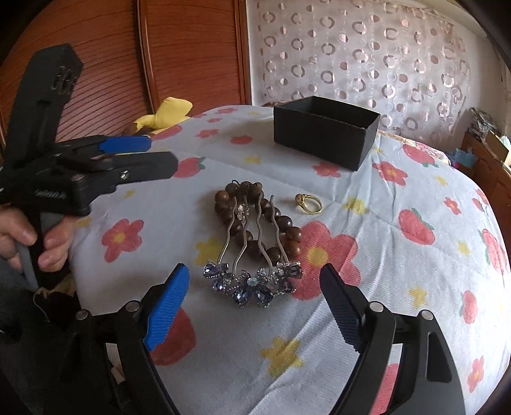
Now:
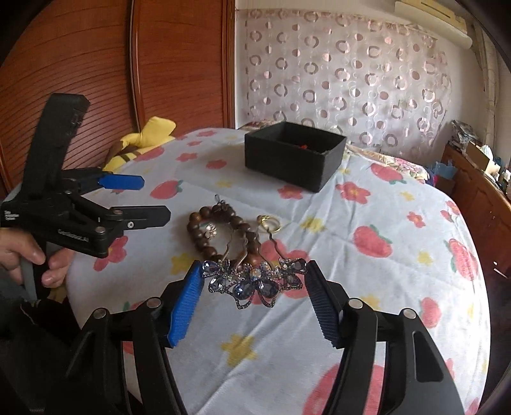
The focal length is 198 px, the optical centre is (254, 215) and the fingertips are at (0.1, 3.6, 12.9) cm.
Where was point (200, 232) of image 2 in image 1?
[230, 213]
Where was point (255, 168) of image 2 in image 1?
[285, 143]
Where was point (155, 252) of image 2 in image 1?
[176, 238]
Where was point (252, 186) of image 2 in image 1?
[284, 162]
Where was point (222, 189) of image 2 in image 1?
[250, 165]
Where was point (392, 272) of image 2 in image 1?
[437, 261]
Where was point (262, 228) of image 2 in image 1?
[302, 209]
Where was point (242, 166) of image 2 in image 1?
[270, 141]
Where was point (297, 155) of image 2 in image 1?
[333, 129]
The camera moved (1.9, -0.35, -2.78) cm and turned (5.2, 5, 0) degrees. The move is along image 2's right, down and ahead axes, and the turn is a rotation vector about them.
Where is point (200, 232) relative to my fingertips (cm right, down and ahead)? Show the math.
In image 1: (230, 213)
Lens distortion: too large to triangulate
Depth ≈ 19.1 cm
Right of the camera ≈ -5.4 cm
Down from the camera ≈ 1.7 cm
Offset = (right, down, depth) - fingertips = (-5.4, 1.7, 19.1) - (0.1, 3.6, 12.9) = (-5.5, -1.9, 6.2) cm
Between the fingers? no
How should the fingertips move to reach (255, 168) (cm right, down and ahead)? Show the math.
In image 1: (285, 143)
Lens distortion: too large to triangulate
Depth ≈ 30.0 cm
Right of the camera ≈ 0.0 cm
Down from the camera ≈ -7.3 cm
Offset = (right, down, depth) - fingertips = (0.0, -7.3, 30.0) - (0.1, 3.6, 12.9) = (-0.1, -10.9, 17.1) cm
Between the fingers? no
